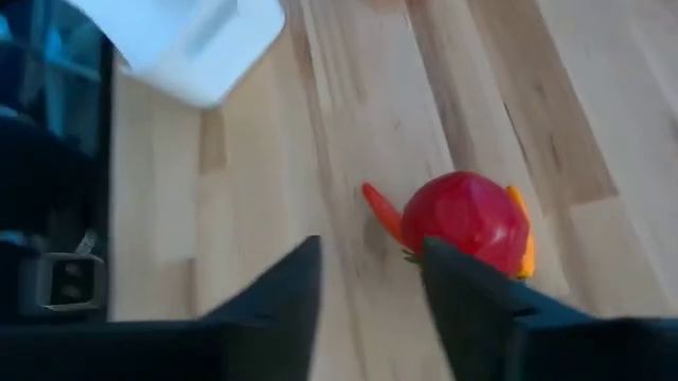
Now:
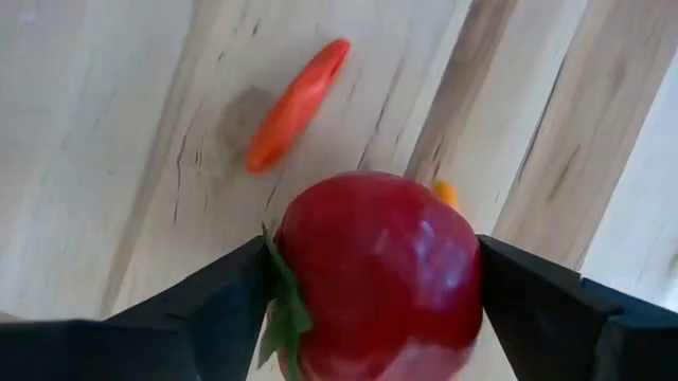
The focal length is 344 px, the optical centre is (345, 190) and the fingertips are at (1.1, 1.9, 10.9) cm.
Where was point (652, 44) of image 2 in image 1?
[545, 63]
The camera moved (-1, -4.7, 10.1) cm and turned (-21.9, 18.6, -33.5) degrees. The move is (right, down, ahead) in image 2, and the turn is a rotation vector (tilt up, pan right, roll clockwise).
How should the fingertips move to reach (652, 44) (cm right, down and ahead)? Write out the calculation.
Same point in image 1: (545, 63)
Lens distortion: small
Corrected for the turn = (545, 63) rotated by (21.9, -18.6, 33.5) degrees = (510, 39)
Parallax in x = 510 - 652 = -142 px
Pixels from centre = 510 - 345 = 165 px
Depth = (focal length * move right - pixels from centre * move ahead) / parallax = (344 * (-1) - 165 * 10.1) / (-142) = (-344 - 1666.5) / (-142) = -2010.5 / (-142) = 14.2 cm
Right of the camera = (x - centre x) * depth / focal length = (652 - 345) * 14.2 / 344 = 12.7 cm
Down from the camera = (y - centre y) * depth / focal length = (44 - 190) * 14.2 / 344 = -6.0 cm
Offset = (right, down, depth) - fingertips = (12.7, -6.0, 14.2) - (1.1, 1.9, 10.9) = (11.6, -7.9, 3.3) cm
Between the fingers? no
